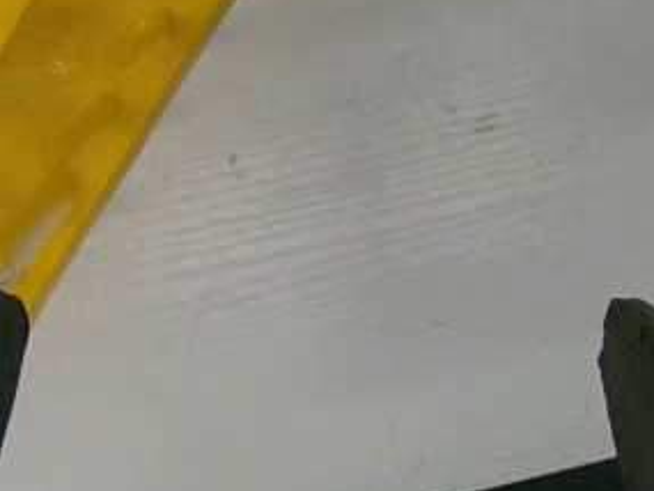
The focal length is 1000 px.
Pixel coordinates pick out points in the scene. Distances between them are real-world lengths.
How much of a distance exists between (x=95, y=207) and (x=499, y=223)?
138 millimetres

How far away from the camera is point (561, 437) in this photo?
373 mm

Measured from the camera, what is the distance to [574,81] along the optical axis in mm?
329

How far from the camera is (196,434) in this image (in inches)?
14.64

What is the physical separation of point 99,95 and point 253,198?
6.3 centimetres

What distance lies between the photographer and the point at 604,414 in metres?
0.371

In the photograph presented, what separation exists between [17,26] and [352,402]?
19.2 cm

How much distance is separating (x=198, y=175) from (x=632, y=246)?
0.504 feet

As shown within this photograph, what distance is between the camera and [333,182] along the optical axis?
34.0 centimetres

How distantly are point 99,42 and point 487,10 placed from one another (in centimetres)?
12.5

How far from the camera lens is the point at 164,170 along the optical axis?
13.33 inches

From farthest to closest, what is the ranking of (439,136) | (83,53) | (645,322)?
(439,136), (83,53), (645,322)

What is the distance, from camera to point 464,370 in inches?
14.34

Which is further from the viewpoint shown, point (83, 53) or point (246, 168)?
point (246, 168)

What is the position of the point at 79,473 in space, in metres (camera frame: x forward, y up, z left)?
(0.377, -0.085, 0.093)

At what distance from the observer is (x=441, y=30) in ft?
1.062

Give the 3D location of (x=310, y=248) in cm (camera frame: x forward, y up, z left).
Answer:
(34.8, -0.1, 0.6)

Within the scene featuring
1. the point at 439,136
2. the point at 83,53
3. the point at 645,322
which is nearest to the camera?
the point at 645,322

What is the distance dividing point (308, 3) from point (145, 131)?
0.223ft

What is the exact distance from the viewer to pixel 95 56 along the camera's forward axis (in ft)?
1.008

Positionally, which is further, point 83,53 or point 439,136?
point 439,136

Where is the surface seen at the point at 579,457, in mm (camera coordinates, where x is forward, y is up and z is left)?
(377, -80, -95)
